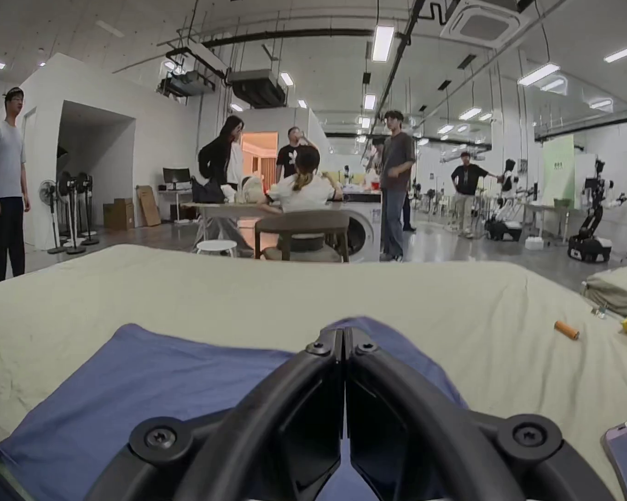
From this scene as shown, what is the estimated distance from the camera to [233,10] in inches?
172.01

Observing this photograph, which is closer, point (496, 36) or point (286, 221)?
point (286, 221)

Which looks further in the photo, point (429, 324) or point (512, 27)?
point (512, 27)

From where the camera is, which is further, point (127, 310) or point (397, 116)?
point (397, 116)

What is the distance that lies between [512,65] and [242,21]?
753.8 cm

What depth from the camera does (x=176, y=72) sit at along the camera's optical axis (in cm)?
501.2

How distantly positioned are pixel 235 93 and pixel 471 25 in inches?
211.89

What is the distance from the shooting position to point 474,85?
595.7cm

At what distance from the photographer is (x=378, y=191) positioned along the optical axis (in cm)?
210.8

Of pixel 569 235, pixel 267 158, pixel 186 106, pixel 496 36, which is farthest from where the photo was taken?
pixel 267 158

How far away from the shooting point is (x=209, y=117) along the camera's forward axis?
20.076ft

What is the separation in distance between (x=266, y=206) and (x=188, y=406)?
61.21 inches

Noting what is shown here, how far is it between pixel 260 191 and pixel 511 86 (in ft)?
24.387

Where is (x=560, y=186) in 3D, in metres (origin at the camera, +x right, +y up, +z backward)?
(4.732, 1.086, -3.377)

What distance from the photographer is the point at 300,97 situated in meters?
8.154

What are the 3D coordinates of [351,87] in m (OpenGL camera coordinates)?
(1.168, 5.589, -7.733)

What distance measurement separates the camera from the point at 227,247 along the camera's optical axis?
1881 mm

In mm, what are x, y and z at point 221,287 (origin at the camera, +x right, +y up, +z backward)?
(-289, -121, -794)

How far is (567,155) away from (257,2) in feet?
24.704

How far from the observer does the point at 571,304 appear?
1.658 ft

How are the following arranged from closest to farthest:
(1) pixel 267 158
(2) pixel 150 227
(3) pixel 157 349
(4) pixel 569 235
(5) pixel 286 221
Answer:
1. (3) pixel 157 349
2. (5) pixel 286 221
3. (4) pixel 569 235
4. (2) pixel 150 227
5. (1) pixel 267 158

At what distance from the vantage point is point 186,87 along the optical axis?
5206 millimetres

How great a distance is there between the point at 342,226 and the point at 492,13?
344.5cm
